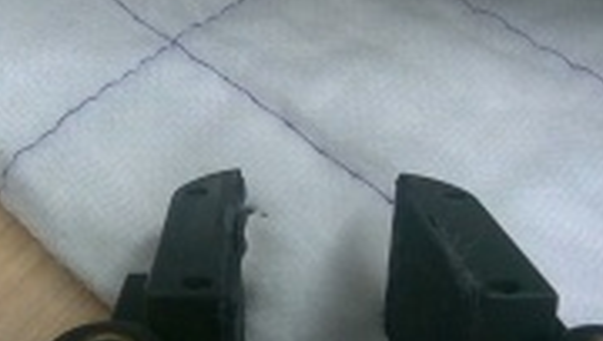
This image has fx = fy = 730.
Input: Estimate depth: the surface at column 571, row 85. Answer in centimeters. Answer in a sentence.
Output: Looking through the camera, the surface at column 571, row 85 is about 14.0 centimeters away.
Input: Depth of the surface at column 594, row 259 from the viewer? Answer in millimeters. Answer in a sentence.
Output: From where the picture was taken, the surface at column 594, row 259 is about 118 millimeters away.
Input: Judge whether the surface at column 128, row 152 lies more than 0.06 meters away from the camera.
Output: yes
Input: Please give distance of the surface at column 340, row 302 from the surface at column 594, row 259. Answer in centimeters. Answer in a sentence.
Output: A string stretched from the surface at column 340, row 302 to the surface at column 594, row 259 would measure 4.6 centimeters.
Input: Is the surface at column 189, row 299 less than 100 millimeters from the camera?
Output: yes
